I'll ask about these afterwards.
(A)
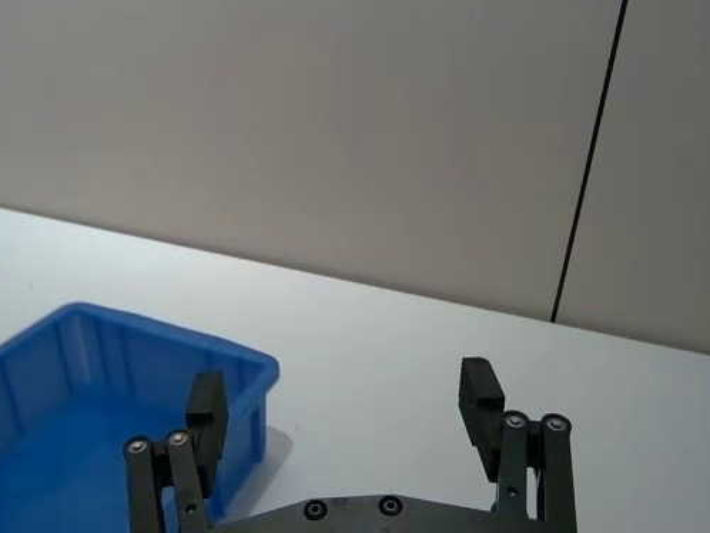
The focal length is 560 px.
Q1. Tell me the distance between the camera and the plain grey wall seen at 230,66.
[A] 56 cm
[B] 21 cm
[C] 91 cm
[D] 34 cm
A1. [A]

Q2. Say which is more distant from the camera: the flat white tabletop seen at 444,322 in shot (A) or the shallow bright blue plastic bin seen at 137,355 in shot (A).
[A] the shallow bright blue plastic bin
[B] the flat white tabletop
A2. [B]

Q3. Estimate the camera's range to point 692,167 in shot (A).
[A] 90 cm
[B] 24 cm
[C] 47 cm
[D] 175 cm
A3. [C]

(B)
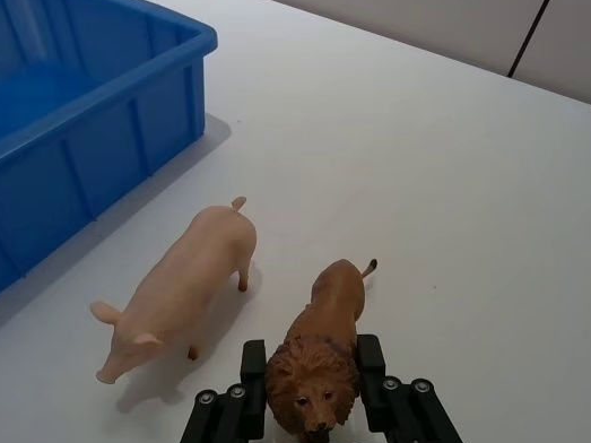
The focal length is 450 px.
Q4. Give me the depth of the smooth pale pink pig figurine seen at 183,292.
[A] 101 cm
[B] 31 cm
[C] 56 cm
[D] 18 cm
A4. [D]

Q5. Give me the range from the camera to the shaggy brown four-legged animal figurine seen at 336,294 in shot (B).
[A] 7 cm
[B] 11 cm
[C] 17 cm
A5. [C]

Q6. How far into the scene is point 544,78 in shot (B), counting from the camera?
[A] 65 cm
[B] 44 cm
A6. [B]

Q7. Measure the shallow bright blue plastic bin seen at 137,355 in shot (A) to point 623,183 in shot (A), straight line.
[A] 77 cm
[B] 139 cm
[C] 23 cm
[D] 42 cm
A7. [D]

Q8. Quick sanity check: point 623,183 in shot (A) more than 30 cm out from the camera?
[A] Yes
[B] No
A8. [A]

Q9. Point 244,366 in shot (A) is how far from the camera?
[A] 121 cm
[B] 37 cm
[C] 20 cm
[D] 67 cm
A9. [B]

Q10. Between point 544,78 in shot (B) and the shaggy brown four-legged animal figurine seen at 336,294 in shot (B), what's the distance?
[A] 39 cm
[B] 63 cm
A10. [A]

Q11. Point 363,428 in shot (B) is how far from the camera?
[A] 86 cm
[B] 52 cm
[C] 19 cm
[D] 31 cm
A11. [C]

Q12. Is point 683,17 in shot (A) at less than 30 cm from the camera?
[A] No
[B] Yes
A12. [A]

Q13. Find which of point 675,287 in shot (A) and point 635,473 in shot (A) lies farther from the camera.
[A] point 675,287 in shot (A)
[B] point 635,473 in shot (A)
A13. [A]

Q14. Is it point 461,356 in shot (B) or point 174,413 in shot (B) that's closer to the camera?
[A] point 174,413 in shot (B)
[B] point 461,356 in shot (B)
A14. [A]

